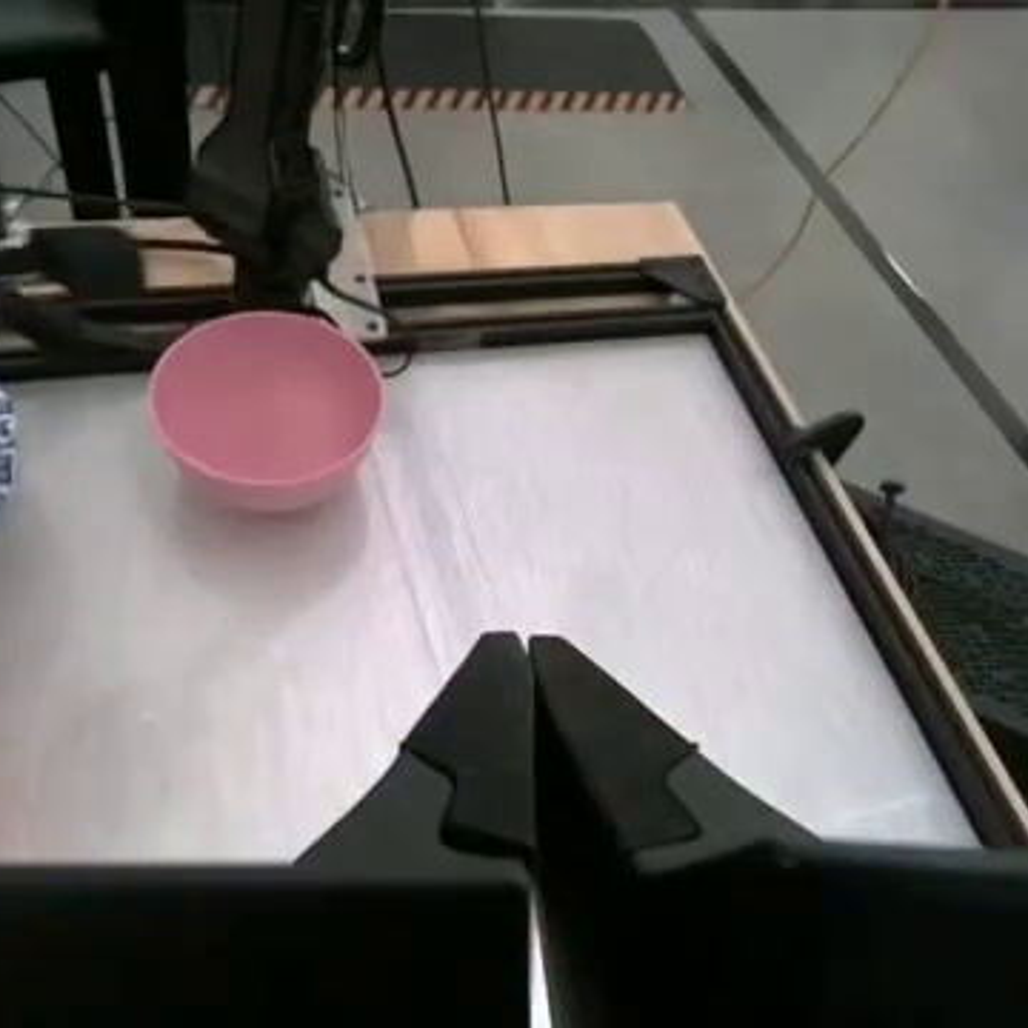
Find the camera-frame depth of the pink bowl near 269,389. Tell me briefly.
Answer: Maybe 68.5 centimeters.
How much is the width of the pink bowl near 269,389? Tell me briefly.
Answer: About 15.2 centimeters across.
